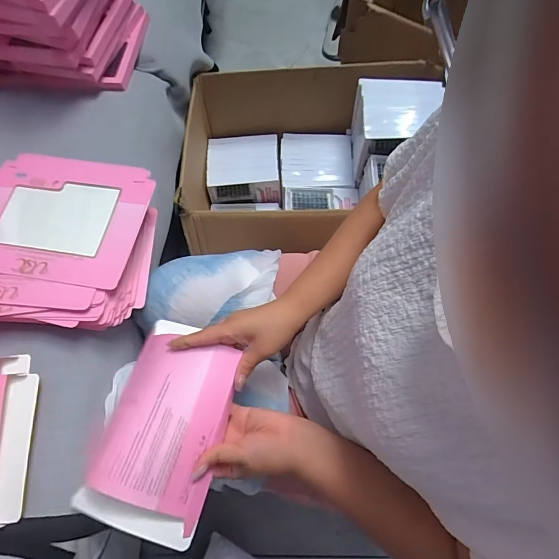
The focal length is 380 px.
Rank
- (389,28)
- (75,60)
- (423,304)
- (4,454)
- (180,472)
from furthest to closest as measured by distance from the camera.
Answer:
(389,28)
(75,60)
(4,454)
(180,472)
(423,304)

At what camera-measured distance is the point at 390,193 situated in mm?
372

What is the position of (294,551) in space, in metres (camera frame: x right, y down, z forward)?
(0.030, 0.563, 0.786)

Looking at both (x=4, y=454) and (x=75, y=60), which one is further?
(x=75, y=60)

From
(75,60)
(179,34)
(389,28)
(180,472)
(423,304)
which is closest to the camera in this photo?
(423,304)

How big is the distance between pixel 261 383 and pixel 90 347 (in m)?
0.237

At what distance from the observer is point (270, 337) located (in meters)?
0.427

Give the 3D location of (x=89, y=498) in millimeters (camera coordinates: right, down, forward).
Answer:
(-211, 243, 423)

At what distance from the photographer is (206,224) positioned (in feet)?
2.214

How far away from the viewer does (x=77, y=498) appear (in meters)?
0.425

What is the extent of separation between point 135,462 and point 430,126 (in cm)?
43.4

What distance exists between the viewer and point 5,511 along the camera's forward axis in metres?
0.416

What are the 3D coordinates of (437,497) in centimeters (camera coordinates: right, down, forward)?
(10.7, 14.8, 25.7)

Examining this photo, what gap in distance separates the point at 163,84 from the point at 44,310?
49.7 centimetres

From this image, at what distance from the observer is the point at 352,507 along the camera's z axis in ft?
1.205

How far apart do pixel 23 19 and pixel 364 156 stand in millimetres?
648

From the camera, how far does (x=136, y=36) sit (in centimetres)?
71.6

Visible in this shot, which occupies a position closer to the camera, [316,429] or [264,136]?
[316,429]

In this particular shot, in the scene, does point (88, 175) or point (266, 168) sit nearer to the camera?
point (88, 175)

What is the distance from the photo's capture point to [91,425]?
503 millimetres

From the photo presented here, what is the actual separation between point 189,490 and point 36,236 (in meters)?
0.375

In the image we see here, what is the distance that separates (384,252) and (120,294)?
1.153 ft

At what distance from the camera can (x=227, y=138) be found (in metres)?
0.956
